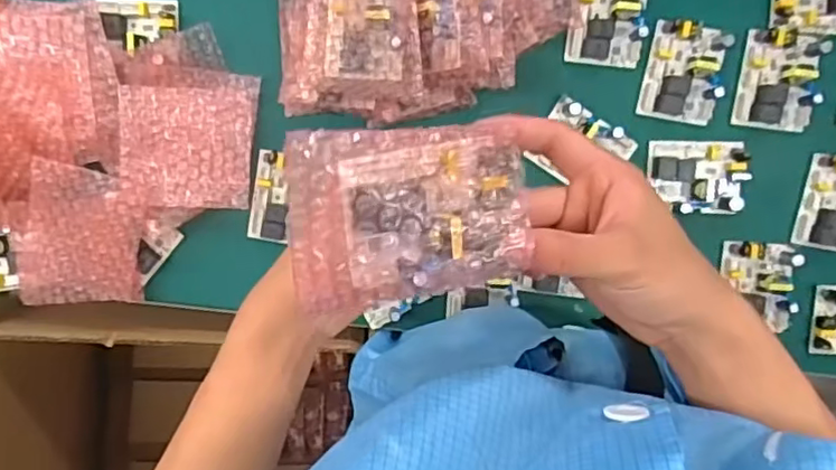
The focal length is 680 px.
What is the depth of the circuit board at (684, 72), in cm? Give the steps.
Endpoints: (694, 20), (673, 122)
Real size ≈ 9.0 cm
Apparent size = √((694 - 673)² + (122 - 20)²) = 104 px
Depth = focal length · real size / apparent size = 680 · 9.0 / 104 = 58.8 cm
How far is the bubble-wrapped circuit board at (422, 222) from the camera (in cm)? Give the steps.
Endpoints: (287, 222), (528, 222)
Real size ≈ 11.3 cm
Apparent size = 528 - 287 = 241 px
Depth = focal length · real size / apparent size = 680 · 11.3 / 241 = 31.9 cm
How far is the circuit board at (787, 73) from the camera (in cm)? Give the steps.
Endpoints: (791, 29), (771, 130)
Real size ≈ 8.8 cm
Apparent size = √((791 - 771)² + (130 - 29)²) = 103 px
Depth = focal length · real size / apparent size = 680 · 8.8 / 103 = 58.1 cm
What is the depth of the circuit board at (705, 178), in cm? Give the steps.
Endpoints: (647, 177), (752, 177)
Real size ≈ 9.2 cm
Apparent size = 752 - 647 = 105 px
Depth = focal length · real size / apparent size = 680 · 9.2 / 105 = 59.6 cm
